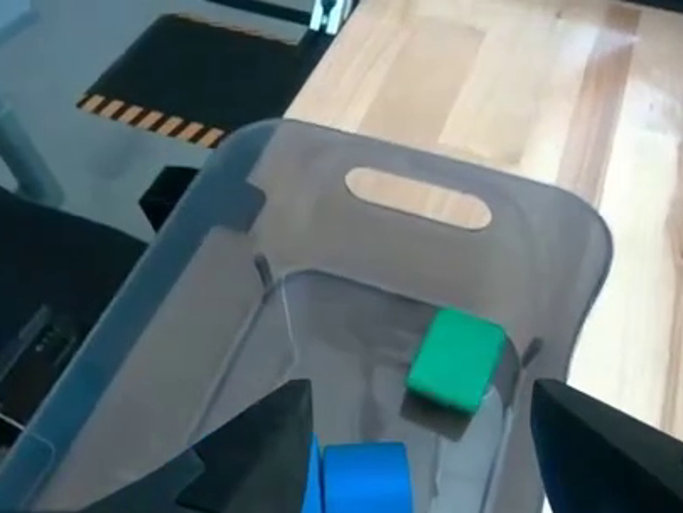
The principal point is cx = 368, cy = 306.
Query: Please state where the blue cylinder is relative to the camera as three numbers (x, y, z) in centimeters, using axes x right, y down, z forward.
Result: -0.2, 5.5, 18.7
